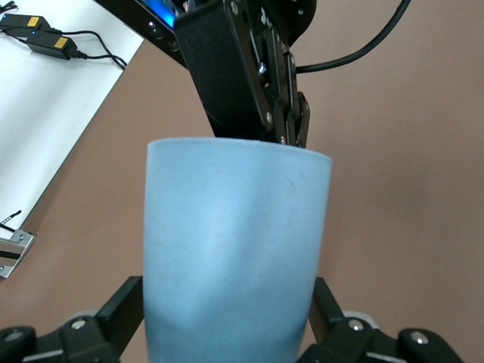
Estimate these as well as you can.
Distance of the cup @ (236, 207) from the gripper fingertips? Approximately 8.4 cm
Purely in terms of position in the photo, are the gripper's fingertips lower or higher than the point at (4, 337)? Higher
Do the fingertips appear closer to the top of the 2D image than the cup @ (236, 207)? No
